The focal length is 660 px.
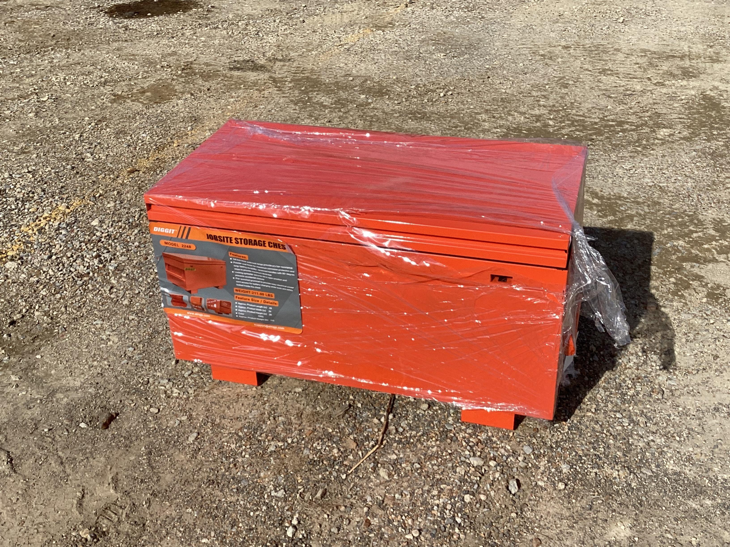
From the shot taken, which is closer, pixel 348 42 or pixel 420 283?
pixel 420 283

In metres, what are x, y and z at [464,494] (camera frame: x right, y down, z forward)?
(0.35, 0.77, 2.32)

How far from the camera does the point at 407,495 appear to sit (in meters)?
2.33

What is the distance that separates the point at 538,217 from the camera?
2.14 metres

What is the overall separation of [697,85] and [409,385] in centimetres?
472

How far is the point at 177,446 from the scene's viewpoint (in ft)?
8.39

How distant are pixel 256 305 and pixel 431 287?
0.67 m

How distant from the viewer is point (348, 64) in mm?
6355

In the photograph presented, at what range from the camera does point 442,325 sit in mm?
2326

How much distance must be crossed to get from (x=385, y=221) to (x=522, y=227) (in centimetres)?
43

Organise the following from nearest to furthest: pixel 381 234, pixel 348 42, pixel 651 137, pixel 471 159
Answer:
pixel 381 234 < pixel 471 159 < pixel 651 137 < pixel 348 42

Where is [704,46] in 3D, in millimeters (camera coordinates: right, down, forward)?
(3416, -2287, 6676)

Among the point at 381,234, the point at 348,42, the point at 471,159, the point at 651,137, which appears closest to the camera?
the point at 381,234

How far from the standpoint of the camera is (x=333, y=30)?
7309 mm

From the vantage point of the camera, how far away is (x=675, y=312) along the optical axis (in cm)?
317

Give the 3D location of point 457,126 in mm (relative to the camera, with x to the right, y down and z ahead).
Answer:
(712, -1135, 5109)

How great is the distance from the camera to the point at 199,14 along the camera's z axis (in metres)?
7.94

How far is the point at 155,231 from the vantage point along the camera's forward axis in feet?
7.97

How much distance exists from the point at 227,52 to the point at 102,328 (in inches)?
173

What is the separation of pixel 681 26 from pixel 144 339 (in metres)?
6.76

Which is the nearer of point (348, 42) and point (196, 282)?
point (196, 282)

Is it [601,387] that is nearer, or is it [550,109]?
[601,387]

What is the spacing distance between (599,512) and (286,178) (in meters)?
1.61
